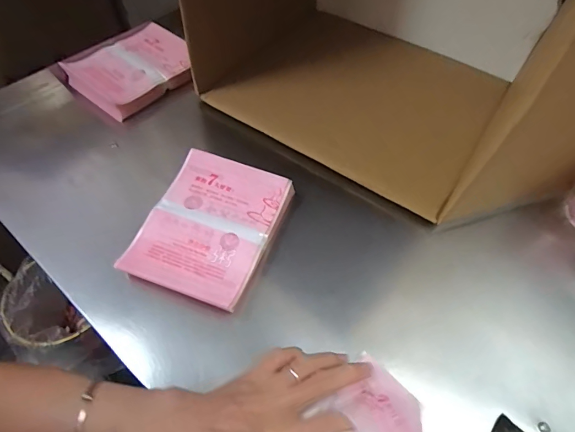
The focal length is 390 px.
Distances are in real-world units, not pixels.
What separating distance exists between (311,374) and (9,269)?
93.7 cm

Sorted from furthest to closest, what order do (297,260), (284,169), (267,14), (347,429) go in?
1. (267,14)
2. (297,260)
3. (284,169)
4. (347,429)

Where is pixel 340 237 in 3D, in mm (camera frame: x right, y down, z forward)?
(72, 30, 526)

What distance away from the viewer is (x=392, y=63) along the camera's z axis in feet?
1.938

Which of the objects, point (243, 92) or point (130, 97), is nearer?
point (130, 97)

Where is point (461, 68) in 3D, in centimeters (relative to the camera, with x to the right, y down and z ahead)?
(26.4, -22.4, 58.4)

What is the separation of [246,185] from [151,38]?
31.5 cm

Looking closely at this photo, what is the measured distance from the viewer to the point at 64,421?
30.2cm

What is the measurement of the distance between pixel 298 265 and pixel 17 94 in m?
0.444

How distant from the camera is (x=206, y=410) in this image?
0.294 meters

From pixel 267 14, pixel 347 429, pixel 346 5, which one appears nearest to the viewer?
pixel 347 429

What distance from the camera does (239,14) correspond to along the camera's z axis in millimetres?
622

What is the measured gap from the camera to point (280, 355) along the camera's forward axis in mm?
339

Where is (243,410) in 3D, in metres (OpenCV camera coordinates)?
(-0.033, 0.148, 0.296)

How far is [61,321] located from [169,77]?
2.060ft

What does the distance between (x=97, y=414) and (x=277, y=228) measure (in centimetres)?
23.5

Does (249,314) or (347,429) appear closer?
(347,429)

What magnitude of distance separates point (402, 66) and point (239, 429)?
0.536 metres

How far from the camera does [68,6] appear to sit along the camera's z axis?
0.664 meters

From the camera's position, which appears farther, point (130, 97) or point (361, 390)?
point (130, 97)

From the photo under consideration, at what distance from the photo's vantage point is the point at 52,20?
67.7 centimetres

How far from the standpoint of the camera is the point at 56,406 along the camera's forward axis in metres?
0.306

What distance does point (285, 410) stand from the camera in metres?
0.302
